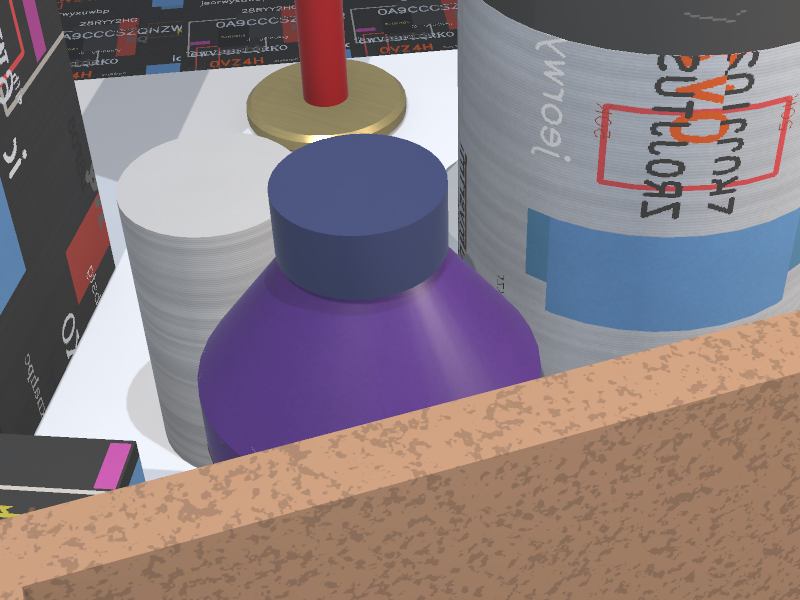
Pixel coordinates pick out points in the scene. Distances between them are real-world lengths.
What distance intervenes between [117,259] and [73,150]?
0.181ft

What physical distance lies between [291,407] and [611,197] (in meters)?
0.067

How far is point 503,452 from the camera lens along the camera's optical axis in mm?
180

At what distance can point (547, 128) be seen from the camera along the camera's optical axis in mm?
222

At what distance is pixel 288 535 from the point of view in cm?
17.5

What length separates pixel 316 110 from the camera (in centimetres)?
46.8

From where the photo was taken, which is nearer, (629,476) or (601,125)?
(629,476)

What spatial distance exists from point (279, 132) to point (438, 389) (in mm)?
261

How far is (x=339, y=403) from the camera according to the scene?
211mm

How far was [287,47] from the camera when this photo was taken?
234.3 cm

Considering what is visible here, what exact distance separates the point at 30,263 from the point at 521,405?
0.198 m

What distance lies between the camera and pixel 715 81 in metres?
0.207

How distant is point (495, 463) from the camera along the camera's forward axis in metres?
0.180

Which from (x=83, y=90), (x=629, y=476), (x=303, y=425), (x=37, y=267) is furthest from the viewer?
(x=83, y=90)

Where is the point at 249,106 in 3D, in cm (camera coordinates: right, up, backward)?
(-5.6, 7.2, -47.3)

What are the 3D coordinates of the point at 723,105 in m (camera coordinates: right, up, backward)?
(0.054, 0.032, -0.210)

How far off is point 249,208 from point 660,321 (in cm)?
10.5

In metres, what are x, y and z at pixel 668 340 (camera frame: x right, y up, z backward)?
(0.051, -0.008, -0.243)

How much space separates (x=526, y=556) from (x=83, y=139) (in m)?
0.230

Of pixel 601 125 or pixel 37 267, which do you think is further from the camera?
pixel 37 267

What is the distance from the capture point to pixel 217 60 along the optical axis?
7.589ft

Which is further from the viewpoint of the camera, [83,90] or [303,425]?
[83,90]

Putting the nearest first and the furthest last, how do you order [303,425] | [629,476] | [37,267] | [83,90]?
[629,476], [303,425], [37,267], [83,90]
